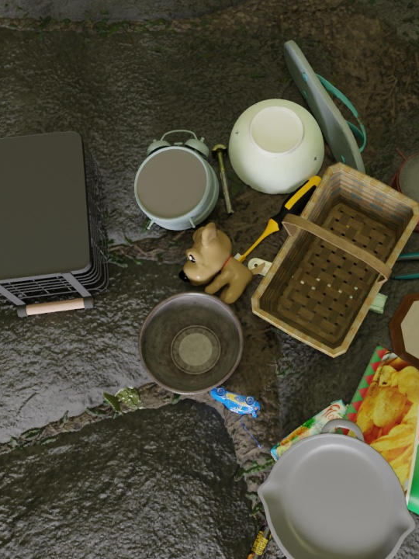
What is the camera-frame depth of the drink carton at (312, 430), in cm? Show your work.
Opposite edges: (270, 453), (346, 405)
Real size across the line of sight ≈ 12.6 cm
Apparent size = sqrt((346 - 270)^2 + (453 - 405)^2) = 90 px
Focal length ≈ 710 px
Depth = focal length * real size / apparent size = 710 * 12.6 / 90 = 99.4 cm
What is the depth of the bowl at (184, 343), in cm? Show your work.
Opposite edges: (138, 343), (244, 343)
Real size across the line of sight ≈ 15.1 cm
Apparent size = 244 - 138 = 106 px
Depth = focal length * real size / apparent size = 710 * 15.1 / 106 = 101.1 cm
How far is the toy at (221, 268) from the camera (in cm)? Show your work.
Opposite edges: (193, 232), (248, 284)
Real size across the line of sight ≈ 10.9 cm
Apparent size = sqrt((248 - 193)^2 + (284 - 232)^2) = 76 px
Depth = focal length * real size / apparent size = 710 * 10.9 / 76 = 101.8 cm
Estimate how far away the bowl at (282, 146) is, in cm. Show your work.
Opposite edges: (227, 147), (324, 147)
Real size across the line of sight ≈ 15.0 cm
Apparent size = 324 - 227 = 97 px
Depth = focal length * real size / apparent size = 710 * 15.0 / 97 = 109.8 cm
